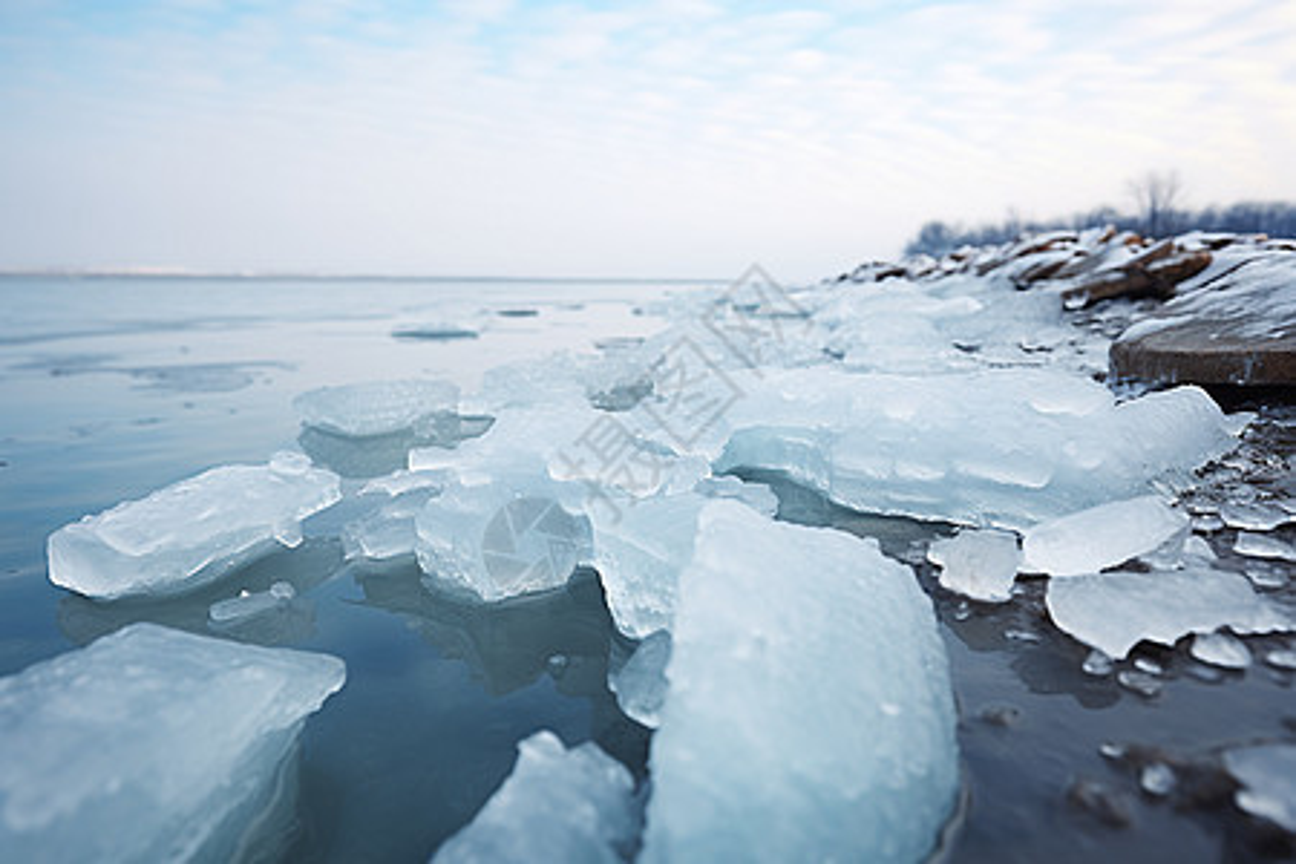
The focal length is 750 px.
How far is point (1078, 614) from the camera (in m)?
1.060
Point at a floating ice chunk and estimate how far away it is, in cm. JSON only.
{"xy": [963, 444], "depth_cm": 158.4}
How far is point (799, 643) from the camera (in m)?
0.876
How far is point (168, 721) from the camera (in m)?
0.855
